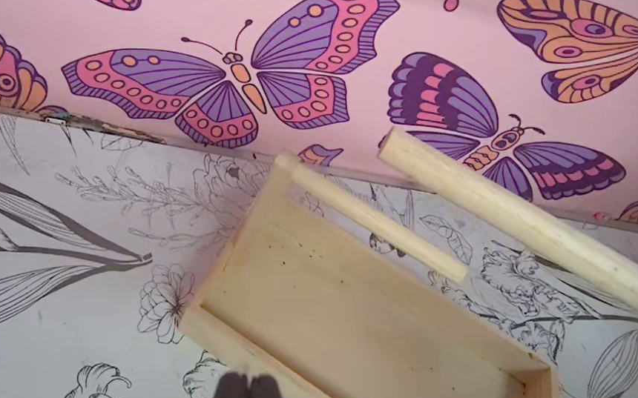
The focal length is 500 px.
In three-dimensional space, how far apart are the spot at (554, 357) and the jewelry display stand at (372, 339)? They're about 8.0 in apart.
Along the viewing direction, how far away is the spot at (306, 83)? It's about 20.7 in away.
Quick one: depth of the jewelry display stand at (372, 339)? About 18.7 in.
Which one is farther, camera-wise: the spot at (119, 333) or the spot at (321, 238)? The spot at (321, 238) is the more distant one.
Is it the case that the spot at (354, 57) lies farther from the camera than the spot at (238, 332)? (Y/N) Y.
Work out how far the spot at (554, 357) is from the camera's viewpoint. 22.0 in or so.
Please give distance of the spot at (306, 83) from the spot at (354, 57). 2.2 in
